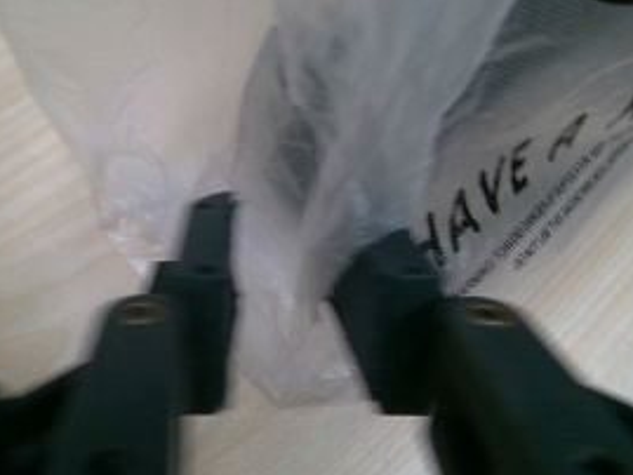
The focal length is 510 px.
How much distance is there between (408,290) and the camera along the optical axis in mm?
82

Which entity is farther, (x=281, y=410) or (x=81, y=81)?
(x=81, y=81)

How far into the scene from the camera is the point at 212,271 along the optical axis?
81 mm

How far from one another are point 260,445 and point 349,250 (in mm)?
76

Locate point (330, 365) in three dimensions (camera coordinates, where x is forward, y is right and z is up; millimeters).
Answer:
(152, 4, -38)

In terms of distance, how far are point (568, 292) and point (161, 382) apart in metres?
0.166

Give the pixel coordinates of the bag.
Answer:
(304, 191)

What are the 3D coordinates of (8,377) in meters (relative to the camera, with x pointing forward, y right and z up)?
(0.135, -0.088, -0.040)

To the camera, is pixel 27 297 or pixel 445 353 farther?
pixel 27 297

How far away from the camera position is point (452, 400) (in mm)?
73

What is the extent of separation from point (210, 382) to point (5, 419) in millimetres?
31

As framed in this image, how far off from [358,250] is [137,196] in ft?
0.314

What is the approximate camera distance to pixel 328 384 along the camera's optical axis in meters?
0.154

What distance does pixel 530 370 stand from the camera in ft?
0.217

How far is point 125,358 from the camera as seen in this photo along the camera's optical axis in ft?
0.204

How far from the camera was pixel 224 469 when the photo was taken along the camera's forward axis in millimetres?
140

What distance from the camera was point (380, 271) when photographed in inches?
3.34
